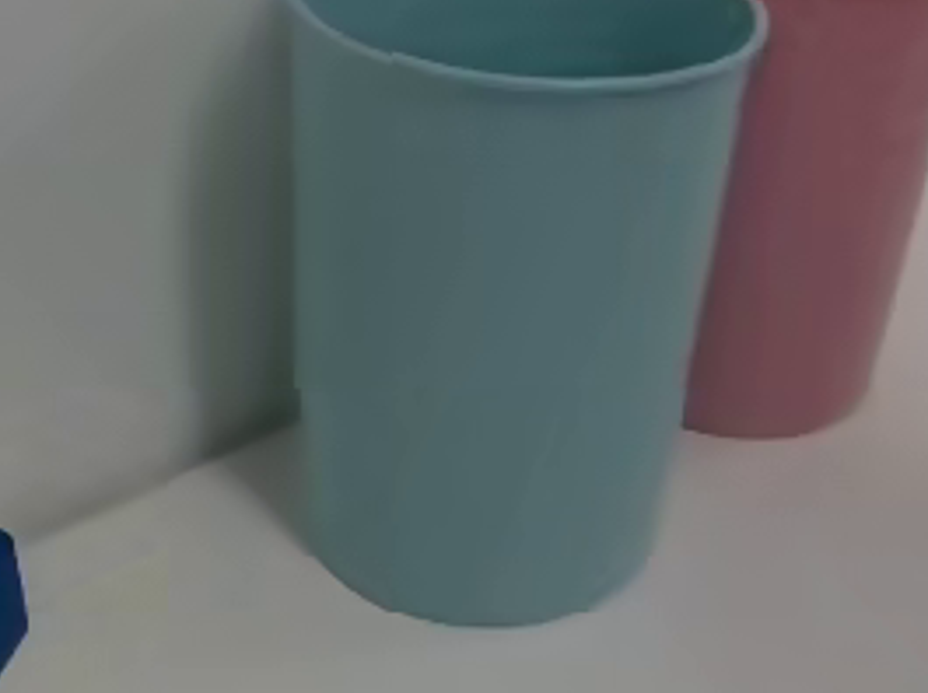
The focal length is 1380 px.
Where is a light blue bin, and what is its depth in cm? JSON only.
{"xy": [509, 201], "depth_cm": 42.0}
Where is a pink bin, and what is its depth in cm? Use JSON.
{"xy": [866, 12], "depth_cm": 53.4}
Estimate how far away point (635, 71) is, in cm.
54.4
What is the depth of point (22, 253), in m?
0.480
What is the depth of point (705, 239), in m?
0.476
